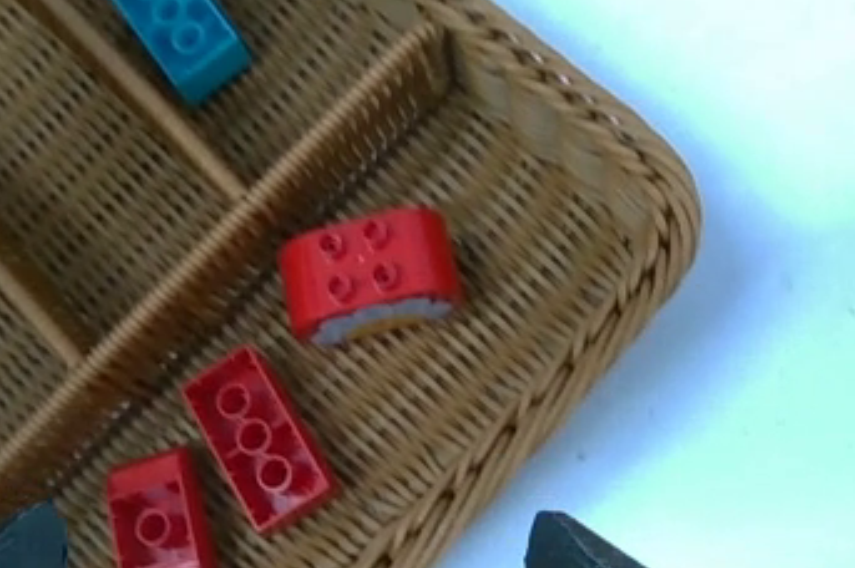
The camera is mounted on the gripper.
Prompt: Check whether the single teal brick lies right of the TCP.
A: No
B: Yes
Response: A: No

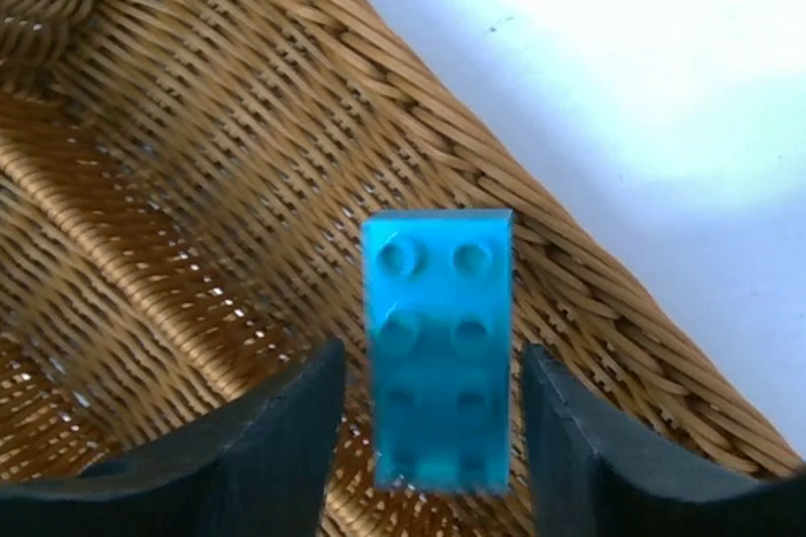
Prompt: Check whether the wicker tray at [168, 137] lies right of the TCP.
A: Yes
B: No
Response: B: No

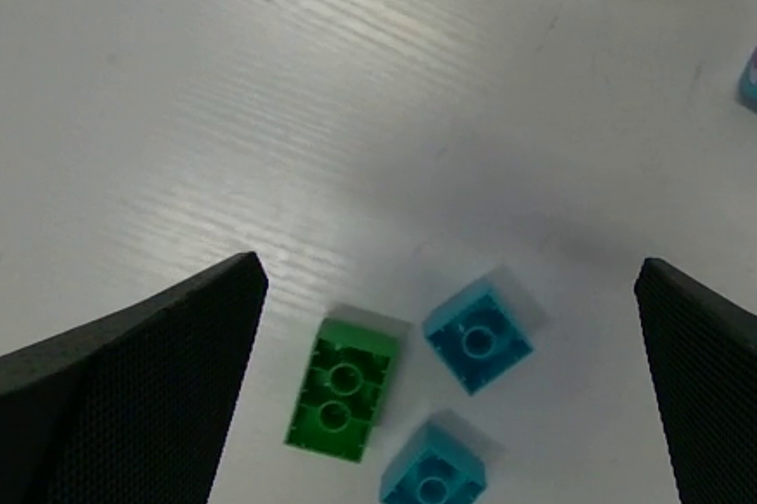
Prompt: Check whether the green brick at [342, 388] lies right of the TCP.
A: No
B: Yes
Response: A: No

